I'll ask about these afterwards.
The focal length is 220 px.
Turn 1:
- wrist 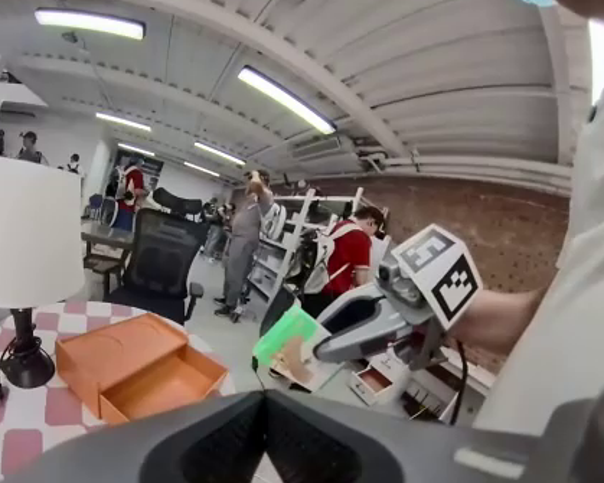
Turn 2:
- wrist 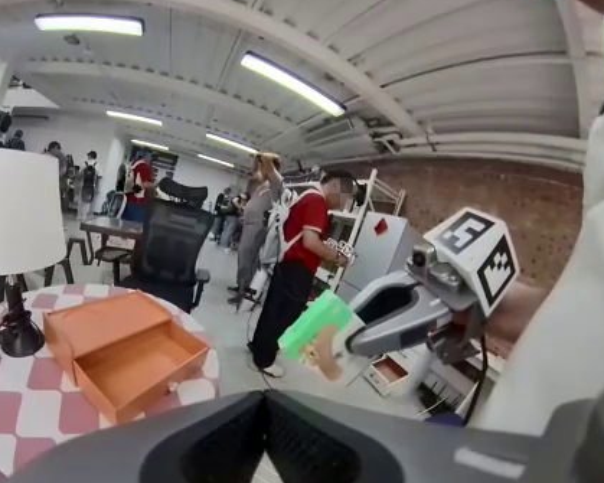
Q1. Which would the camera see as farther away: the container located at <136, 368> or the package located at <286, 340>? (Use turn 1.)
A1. container

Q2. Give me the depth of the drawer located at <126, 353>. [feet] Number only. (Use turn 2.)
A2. 1.0

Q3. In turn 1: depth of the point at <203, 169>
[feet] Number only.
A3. 16.2

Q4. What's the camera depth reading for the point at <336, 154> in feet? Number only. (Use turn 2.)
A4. 12.9

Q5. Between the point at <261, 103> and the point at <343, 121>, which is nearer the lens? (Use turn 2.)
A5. point at <343, 121>

